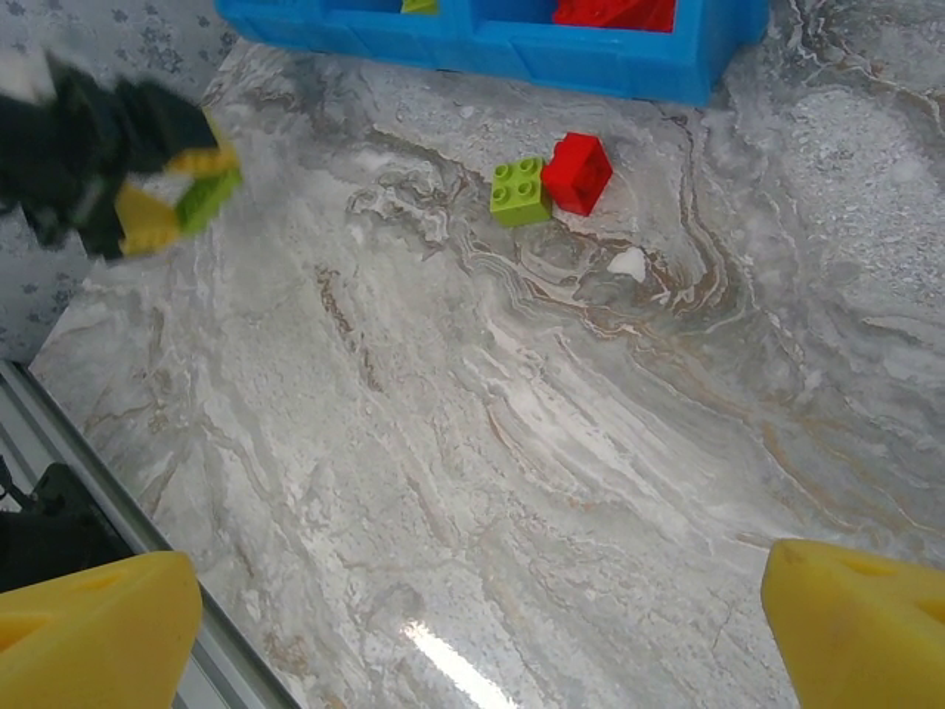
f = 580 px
Prompt: Camera-to-lime green lego seen at [520, 203] range? In cm, please.
Response: Approximately 32.8 cm

Prompt: Could you tell me whether the lime green lego seen at [520, 203] would fit into a gap 2 cm wide? True or false?
Response: False

